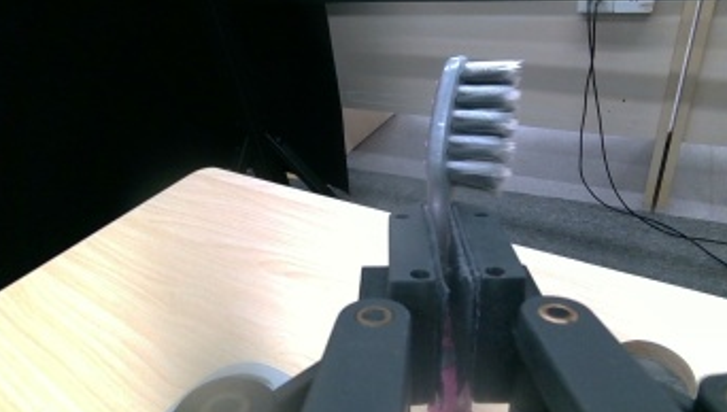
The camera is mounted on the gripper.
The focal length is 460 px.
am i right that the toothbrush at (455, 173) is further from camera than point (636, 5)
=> no
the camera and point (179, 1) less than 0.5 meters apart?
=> no
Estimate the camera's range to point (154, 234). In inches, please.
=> approximately 20.3 inches
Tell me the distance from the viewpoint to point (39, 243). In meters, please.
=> approximately 1.033 meters
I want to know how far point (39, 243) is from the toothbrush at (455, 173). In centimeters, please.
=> approximately 118.2 centimeters
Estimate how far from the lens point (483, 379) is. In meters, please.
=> approximately 0.079 meters
